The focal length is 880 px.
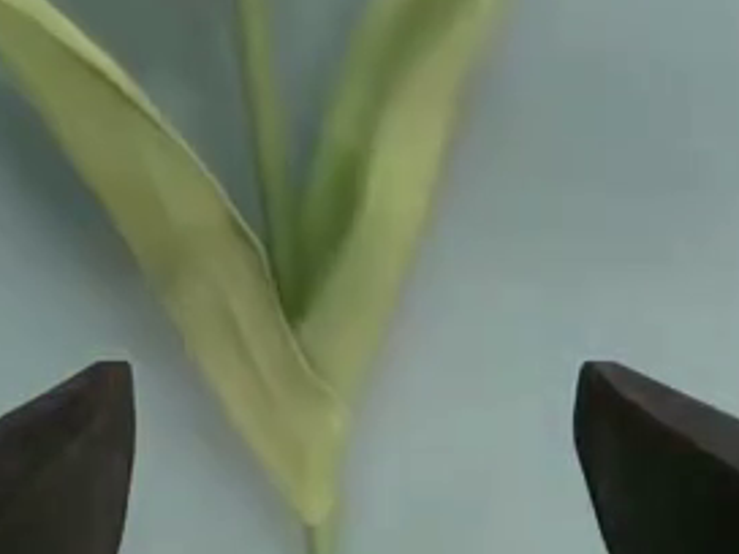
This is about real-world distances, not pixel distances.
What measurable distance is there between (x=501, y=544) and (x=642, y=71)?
10.4 cm

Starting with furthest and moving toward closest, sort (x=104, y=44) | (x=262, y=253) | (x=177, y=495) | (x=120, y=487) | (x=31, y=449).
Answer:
1. (x=177, y=495)
2. (x=262, y=253)
3. (x=104, y=44)
4. (x=120, y=487)
5. (x=31, y=449)

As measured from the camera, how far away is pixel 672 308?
15.9 centimetres

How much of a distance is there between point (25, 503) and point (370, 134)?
3.24 inches

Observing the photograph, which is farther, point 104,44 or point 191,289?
point 191,289

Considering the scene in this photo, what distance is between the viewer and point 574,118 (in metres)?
0.138

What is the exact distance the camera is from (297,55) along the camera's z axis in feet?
0.425

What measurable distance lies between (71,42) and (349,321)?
0.216 feet

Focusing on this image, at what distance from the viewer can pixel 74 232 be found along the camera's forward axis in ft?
0.466

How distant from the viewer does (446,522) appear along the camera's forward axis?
0.611 ft

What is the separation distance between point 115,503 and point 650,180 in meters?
0.097

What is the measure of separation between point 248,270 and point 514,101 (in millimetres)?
50

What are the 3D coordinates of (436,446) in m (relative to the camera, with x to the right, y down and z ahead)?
(0.012, 0.033, 0.174)

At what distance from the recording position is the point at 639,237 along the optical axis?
15.1cm

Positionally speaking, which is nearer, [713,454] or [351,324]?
[713,454]

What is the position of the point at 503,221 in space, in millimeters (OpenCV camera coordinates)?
(22, -9, 148)

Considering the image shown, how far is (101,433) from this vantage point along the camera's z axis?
0.284 feet

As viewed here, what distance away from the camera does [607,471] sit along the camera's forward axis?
10.2 centimetres

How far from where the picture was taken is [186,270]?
0.145m

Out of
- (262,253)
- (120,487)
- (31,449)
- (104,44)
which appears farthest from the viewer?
(262,253)

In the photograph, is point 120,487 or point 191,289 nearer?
point 120,487

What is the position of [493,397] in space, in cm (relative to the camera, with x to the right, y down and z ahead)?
(2.3, 2.3, 16.8)
